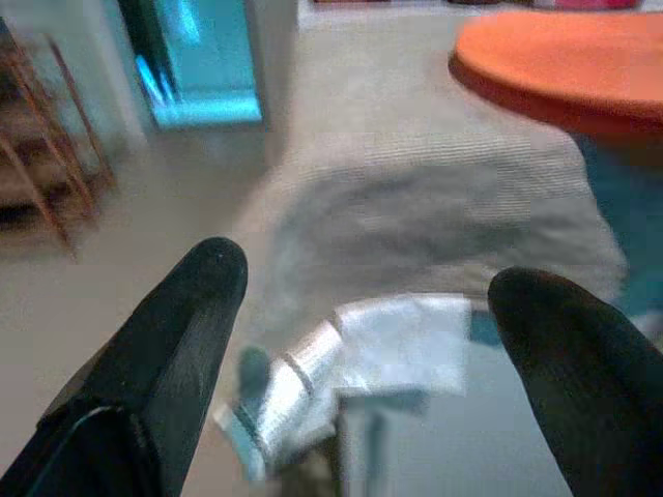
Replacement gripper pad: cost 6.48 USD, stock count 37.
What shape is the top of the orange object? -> The top of the orange object is rounded, like a disc.
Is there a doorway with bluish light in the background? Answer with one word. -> Yes
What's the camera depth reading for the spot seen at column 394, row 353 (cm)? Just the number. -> 21.2
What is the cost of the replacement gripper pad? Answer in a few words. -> 6.48 USD
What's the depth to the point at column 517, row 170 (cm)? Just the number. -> 16.9
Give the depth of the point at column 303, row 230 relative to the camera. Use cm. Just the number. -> 16.8
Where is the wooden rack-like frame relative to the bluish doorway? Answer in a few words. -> To the left of it
